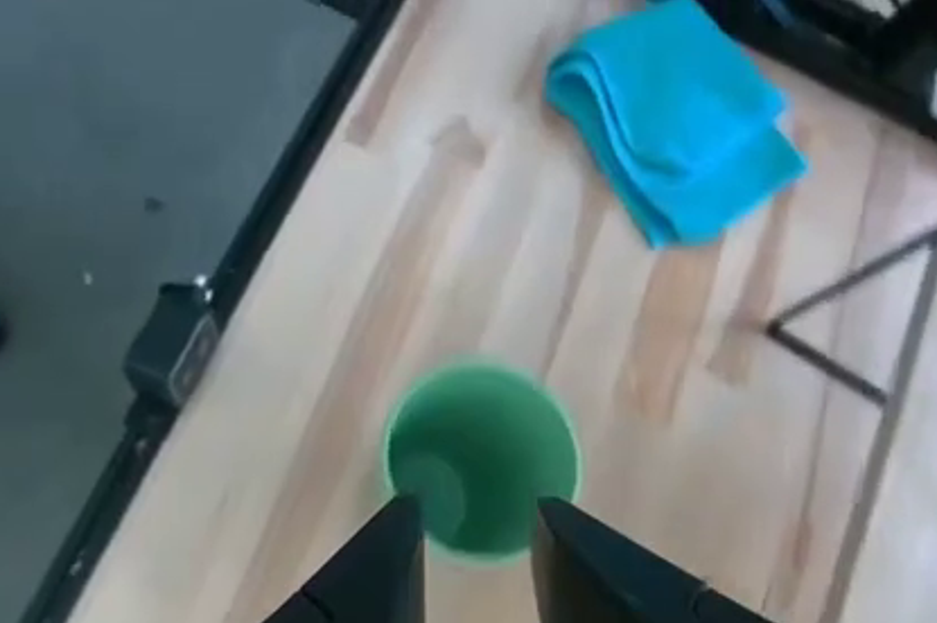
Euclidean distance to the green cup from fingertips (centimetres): 27.7
